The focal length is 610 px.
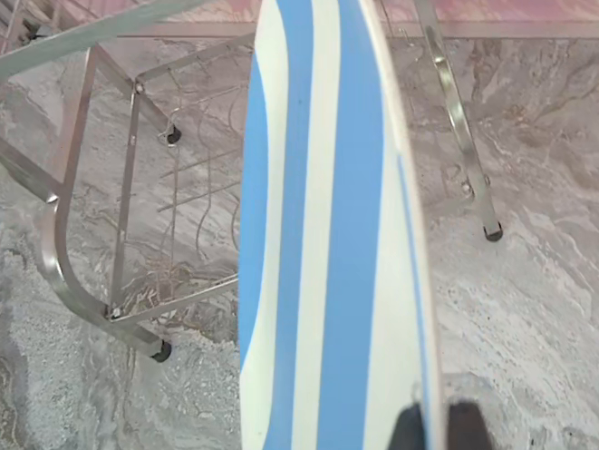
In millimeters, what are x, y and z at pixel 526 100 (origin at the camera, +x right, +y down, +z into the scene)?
(226, -114, 570)

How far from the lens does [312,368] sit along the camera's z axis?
0.532 feet

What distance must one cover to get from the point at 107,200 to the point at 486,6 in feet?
1.501

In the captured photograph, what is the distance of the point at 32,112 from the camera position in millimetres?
844

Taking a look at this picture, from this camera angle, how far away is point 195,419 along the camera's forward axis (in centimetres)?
57.4

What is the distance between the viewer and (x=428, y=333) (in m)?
0.100

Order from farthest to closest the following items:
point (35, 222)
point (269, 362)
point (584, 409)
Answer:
point (35, 222) → point (584, 409) → point (269, 362)

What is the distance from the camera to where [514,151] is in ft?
1.810

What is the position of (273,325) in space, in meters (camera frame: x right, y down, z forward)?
(-0.005, 0.024, 0.183)

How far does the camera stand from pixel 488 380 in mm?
484

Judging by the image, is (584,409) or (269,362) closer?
(269,362)

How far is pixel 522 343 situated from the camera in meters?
0.483

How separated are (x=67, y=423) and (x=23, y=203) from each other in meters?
0.260

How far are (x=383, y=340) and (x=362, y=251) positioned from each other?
17 mm

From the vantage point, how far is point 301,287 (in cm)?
16.3

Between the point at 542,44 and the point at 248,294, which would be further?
the point at 542,44

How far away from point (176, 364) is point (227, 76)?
30.9cm

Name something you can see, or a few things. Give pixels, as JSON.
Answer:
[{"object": "blue-and-white striped plate", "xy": [330, 239]}]
